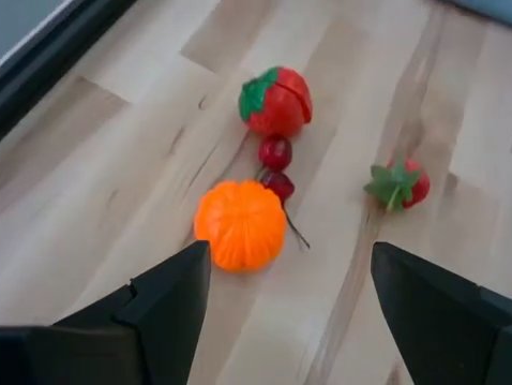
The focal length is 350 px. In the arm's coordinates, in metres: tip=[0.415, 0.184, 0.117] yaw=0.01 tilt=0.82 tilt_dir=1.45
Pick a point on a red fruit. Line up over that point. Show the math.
Red fruit: at (276, 100)
Where the gripper would land: (255, 306)
Error right in the image ≈ 0.007 m
Error up in the image ≈ 0.115 m
Image right, in the arm's axes = (cos(yaw), sin(yaw)) = (cos(0.01), sin(0.01)) = (1.000, 0.010)
Image up, in the arm's axes = (-sin(yaw), cos(yaw)) = (-0.010, 1.000)
Move = error right × image right + error up × image up = 0.007 × (1.000, 0.010) + 0.115 × (-0.010, 1.000) = (0.006, 0.115) m
Target = tip + move = (0.415, 0.184) + (0.006, 0.115) = (0.421, 0.299) m
Distance to move = √(0.006² + 0.115²) = 0.115 m
Lined up before the move (within 0.02 m)? 0.115 ≥ 0.02, so no
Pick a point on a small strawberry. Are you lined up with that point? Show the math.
Small strawberry: at (399, 183)
Where the gripper would land: (255, 306)
Error right in the image ≈ 0.087 m
Error up in the image ≈ 0.070 m
Image right, in the arm's axes = (cos(yaw), sin(yaw)) = (cos(0.01), sin(0.01)) = (1.000, 0.010)
Image up, in the arm's axes = (-sin(yaw), cos(yaw)) = (-0.010, 1.000)
Move = error right × image right + error up × image up = 0.087 × (1.000, 0.010) + 0.070 × (-0.010, 1.000) = (0.086, 0.071) m
Target = tip + move = (0.415, 0.184) + (0.086, 0.071) = (0.501, 0.255) m
Distance to move = √(0.086² + 0.071²) = 0.112 m
Lined up (within 0.02 m)? 0.112 ≥ 0.02, so no
